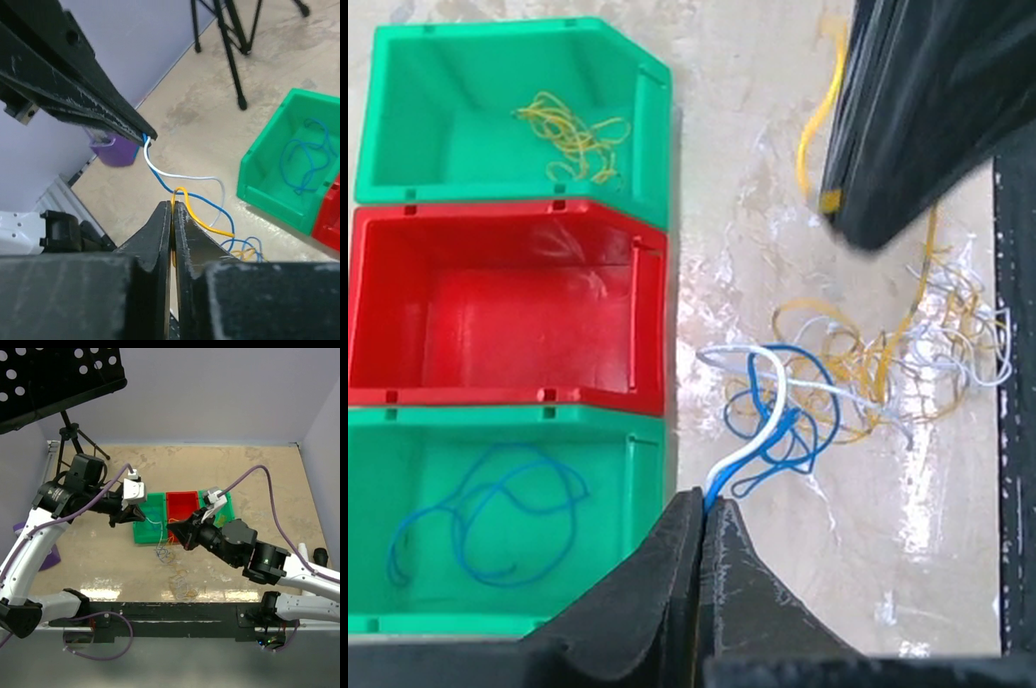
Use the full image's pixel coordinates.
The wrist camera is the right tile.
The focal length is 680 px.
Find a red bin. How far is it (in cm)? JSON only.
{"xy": [489, 317], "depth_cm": 46.0}
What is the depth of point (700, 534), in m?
0.120
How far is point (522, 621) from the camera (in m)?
0.348
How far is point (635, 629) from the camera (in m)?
0.079
